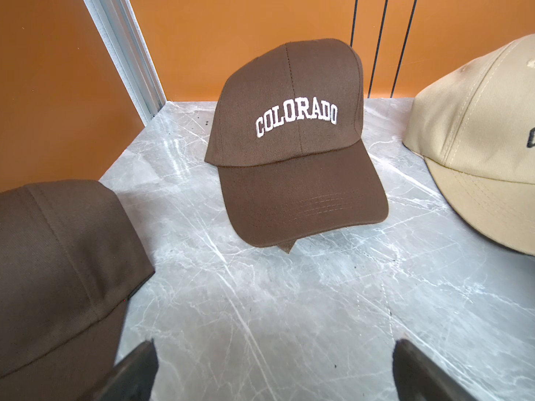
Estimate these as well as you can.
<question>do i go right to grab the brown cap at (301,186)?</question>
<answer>Yes.</answer>
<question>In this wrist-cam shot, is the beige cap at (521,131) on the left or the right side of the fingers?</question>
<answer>right</answer>
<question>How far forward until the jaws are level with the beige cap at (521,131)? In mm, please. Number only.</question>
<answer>147</answer>
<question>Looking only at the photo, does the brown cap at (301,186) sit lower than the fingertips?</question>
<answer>No.</answer>
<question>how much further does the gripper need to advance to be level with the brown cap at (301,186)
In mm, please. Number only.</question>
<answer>136</answer>
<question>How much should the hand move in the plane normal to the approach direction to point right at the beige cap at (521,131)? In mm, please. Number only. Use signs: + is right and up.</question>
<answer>202, 54</answer>
